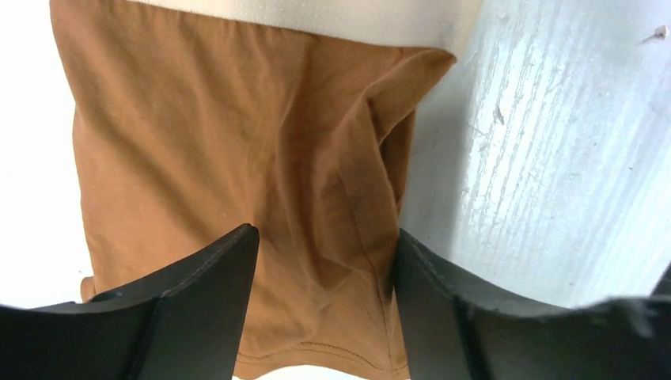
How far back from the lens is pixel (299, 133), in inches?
I'd say 5.3 inches.

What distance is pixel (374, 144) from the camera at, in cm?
It's 12.2 centimetres away.

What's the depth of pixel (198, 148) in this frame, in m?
0.148 metres from the camera.

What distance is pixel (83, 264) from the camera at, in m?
Around 0.210 metres.

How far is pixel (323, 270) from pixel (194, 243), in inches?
Best guess: 2.7 inches.

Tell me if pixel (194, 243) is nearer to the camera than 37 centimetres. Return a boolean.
True

